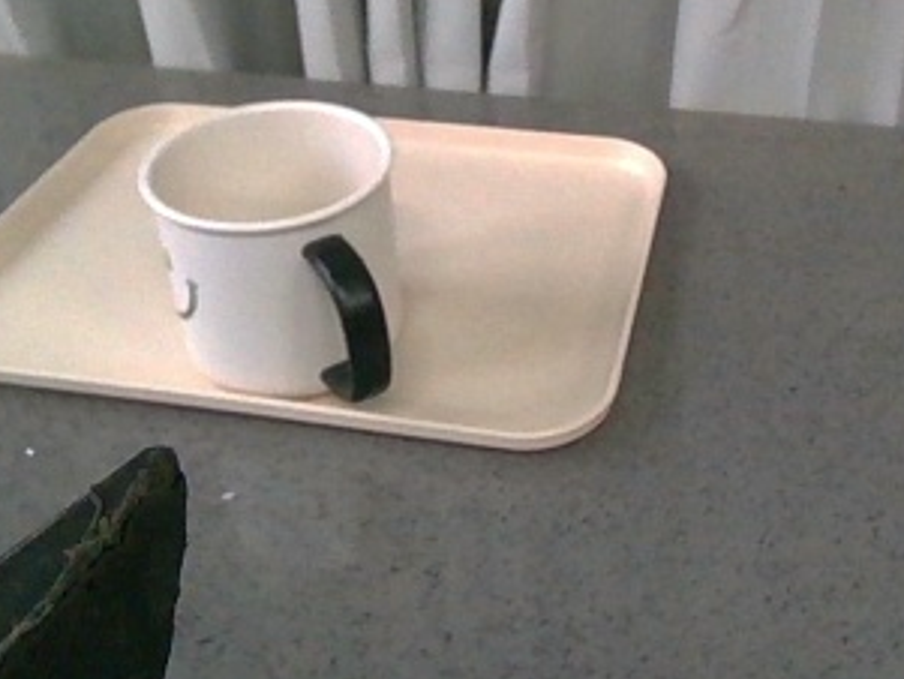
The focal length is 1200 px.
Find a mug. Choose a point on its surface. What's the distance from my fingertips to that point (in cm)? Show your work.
Where the fingertips would meet: pixel (677, 490), depth ≈ 10.0 cm
Mug: pixel (265, 193), depth ≈ 50.5 cm
Ahead = object depth − fingertip depth = 50.5 − 10.0 = 40.5 cm
Right of the fingertips ≈ -14.2 cm
Down from the fingertips ≈ -3.4 cm
Total distance = √(ahead² + right² + down²) = √(40.5² + (-14.2)² + (-3.4)²) = 43.1 cm
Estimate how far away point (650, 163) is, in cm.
60.3
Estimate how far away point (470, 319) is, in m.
0.51
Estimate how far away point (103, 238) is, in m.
0.57
